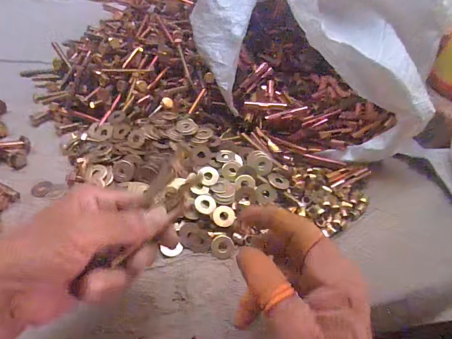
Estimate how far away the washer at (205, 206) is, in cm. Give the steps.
Opposite edges: (194, 204), (216, 204)
True size ≈ 2.1 cm
Apparent size = 216 - 194 = 22 px
Focal length ≈ 320 px
Depth = focal length × true size / apparent size = 320 × 2.1 / 22 = 30.5 cm
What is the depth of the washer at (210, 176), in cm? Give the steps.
Opposite edges: (198, 173), (218, 173)
True size ≈ 2.0 cm
Apparent size = 218 - 198 = 20 px
Depth = focal length × true size / apparent size = 320 × 2.0 / 20 = 32.0 cm
